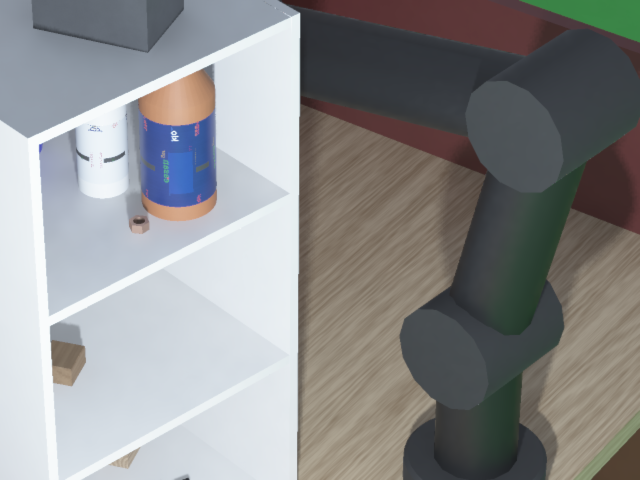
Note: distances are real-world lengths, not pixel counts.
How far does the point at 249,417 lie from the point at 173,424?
18.5 cm

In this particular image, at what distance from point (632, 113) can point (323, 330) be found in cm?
60.9

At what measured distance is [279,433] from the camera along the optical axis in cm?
262.4

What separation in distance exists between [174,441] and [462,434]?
304 millimetres

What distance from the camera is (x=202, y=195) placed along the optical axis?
240.6cm

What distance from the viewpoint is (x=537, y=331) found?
257.6cm

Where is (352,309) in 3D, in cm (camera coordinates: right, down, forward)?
(3.5, 7.5, 293.5)

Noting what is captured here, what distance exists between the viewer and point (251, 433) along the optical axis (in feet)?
8.737

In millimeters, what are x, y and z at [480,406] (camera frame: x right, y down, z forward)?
(153, 158, 2600)

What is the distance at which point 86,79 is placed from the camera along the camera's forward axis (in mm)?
2258

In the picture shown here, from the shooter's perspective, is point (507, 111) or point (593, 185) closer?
point (507, 111)

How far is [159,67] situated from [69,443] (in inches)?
14.97

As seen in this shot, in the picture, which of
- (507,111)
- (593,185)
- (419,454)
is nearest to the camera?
(507,111)

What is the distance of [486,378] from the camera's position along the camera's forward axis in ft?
8.314

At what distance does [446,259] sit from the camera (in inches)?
118.54

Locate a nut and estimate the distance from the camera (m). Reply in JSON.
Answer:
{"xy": [139, 224], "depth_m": 2.393}

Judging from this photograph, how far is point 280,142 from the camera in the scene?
7.968ft

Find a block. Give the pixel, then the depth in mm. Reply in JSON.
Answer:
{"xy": [66, 362], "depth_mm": 2510}

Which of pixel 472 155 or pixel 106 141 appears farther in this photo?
pixel 472 155
